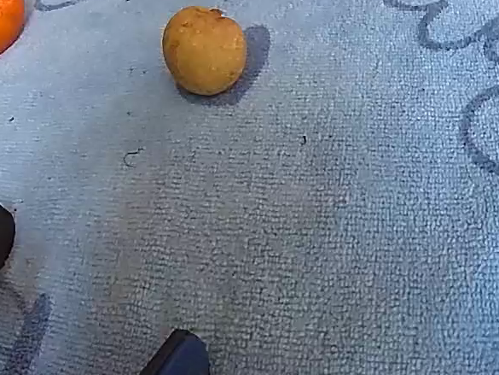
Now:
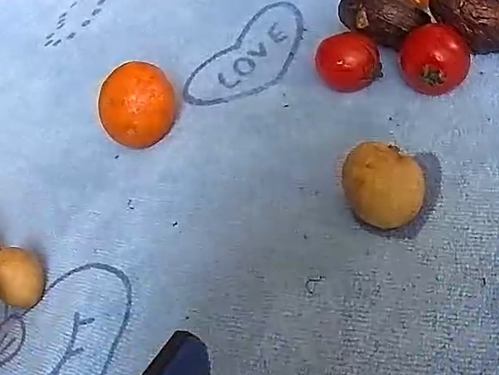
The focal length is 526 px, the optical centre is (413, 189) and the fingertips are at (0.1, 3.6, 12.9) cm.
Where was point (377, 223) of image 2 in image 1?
[197, 89]
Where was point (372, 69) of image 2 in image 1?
out of view
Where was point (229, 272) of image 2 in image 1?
[56, 157]
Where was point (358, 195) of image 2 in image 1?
[174, 57]
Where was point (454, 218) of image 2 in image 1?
[278, 82]
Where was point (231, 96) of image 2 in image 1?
out of view
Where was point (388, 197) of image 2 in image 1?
[206, 57]
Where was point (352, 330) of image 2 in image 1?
[164, 197]
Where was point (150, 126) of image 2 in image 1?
out of view
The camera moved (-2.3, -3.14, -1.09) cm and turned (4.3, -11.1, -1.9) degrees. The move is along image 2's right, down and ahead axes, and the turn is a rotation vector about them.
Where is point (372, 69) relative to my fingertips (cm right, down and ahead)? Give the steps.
In image 1: out of view, so can't triangulate
Depth by eye ≈ 21.5 cm
Right of the camera = (x - centre x) × depth / focal length = (372 - 413) × 21.5 / 526 = -1.7 cm
Down from the camera = (y - centre y) × depth / focal length = (69 - 189) × 21.5 / 526 = -4.9 cm
Offset = (right, down, depth) - fingertips = (-1.7, -4.9, 21.5) - (0.1, 3.6, 12.9) = (-1.8, -8.5, 8.6) cm
If I closed now, would that point be between the fingertips? no
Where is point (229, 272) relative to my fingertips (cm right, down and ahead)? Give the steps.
In image 1: (56, 157)
Lens distortion: too large to triangulate
Depth by eye ≈ 17.3 cm
Right of the camera ≈ -6.4 cm
Down from the camera ≈ 2.9 cm
Offset = (right, down, depth) - fingertips = (-6.4, 2.9, 17.3) - (0.1, 3.6, 12.9) = (-6.5, -0.7, 4.4) cm
If I closed now, would that point be between the fingertips? no
